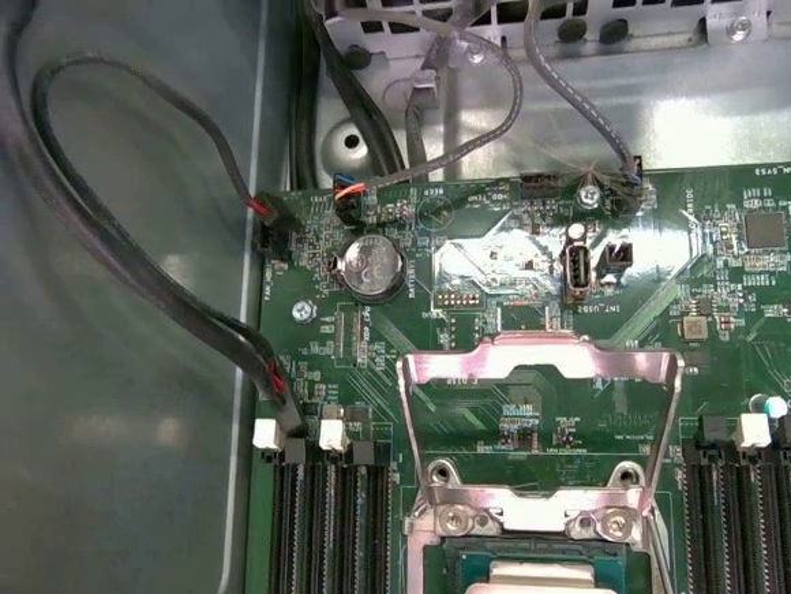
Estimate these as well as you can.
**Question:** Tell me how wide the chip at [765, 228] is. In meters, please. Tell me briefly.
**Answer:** The chip at [765, 228] is approximately 0.011 m in width.

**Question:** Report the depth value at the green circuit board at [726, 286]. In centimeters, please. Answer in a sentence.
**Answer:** From the lens, the green circuit board at [726, 286] is about 16.3 cm away.

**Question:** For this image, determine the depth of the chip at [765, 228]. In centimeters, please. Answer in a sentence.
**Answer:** From the viewpoint of this photo, the chip at [765, 228] is 16.4 cm away.

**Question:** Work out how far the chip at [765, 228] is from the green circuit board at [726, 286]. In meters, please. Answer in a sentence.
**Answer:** The 3D distance between the chip at [765, 228] and the green circuit board at [726, 286] comes to 0.022 m.

